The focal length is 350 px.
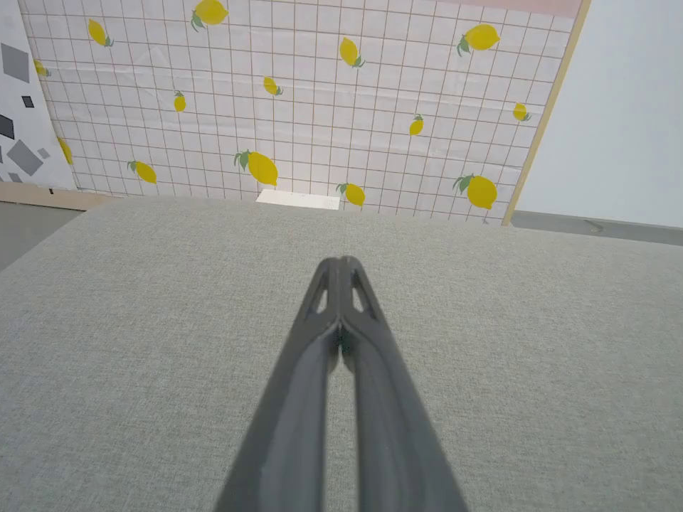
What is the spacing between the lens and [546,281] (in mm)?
341

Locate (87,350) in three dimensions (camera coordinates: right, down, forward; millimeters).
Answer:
(-178, 67, 235)

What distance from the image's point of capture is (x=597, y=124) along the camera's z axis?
100.5cm

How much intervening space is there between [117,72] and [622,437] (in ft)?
3.596

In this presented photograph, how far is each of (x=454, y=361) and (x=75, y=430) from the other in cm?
24.1

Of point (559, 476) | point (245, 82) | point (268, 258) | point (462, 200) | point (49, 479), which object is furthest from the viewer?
point (462, 200)

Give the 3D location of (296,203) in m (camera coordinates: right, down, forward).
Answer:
(-0.122, -0.144, 0.928)

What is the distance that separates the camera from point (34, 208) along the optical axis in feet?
3.485

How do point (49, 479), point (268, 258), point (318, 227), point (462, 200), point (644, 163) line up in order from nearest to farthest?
point (49, 479) < point (268, 258) < point (318, 227) < point (462, 200) < point (644, 163)

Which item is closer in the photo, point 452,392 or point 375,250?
point 452,392

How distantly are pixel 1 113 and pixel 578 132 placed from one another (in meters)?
1.655

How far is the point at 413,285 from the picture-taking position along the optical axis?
316 millimetres

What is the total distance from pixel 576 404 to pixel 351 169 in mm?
781

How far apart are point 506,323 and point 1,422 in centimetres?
35.0

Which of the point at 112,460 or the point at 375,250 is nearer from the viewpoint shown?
the point at 112,460

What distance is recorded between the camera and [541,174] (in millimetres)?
1098

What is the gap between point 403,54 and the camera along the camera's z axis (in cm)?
76.4

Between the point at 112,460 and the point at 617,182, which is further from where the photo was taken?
the point at 617,182

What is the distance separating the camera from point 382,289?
0.307 metres

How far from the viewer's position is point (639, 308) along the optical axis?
317mm

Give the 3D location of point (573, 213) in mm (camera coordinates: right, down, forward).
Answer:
(771, -142, 1171)

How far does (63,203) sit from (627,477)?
1.384 m

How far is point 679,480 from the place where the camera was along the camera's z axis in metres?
0.195
